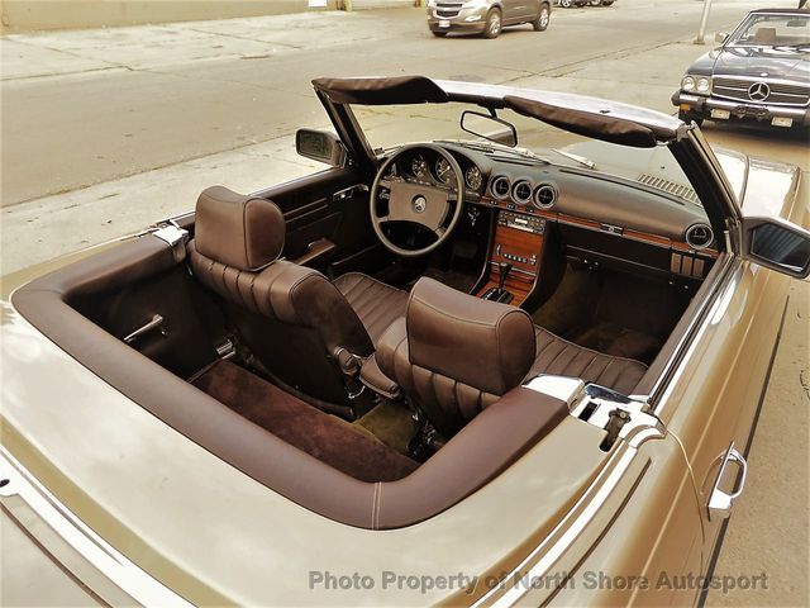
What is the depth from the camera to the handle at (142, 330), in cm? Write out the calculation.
Edges: (127, 344), (163, 317)
Physical span parallel to the image plane ≈ 12.7 cm
Span in the image = √((163 − 127)² + (344 − 317)²) = 45 px
Focal length ≈ 580 px
Distance from the camera = focal length × physical span ÷ span in the image = 580 × 12.7 ÷ 45 = 163.7 cm
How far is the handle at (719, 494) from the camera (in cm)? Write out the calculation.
Edges: (732, 442), (710, 520)
Physical span parallel to the image plane ≈ 15.6 cm
Span in the image = √((732 − 710)² + (520 − 442)²) = 81 px
Distance from the camera = focal length × physical span ÷ span in the image = 580 × 15.6 ÷ 81 = 111.7 cm
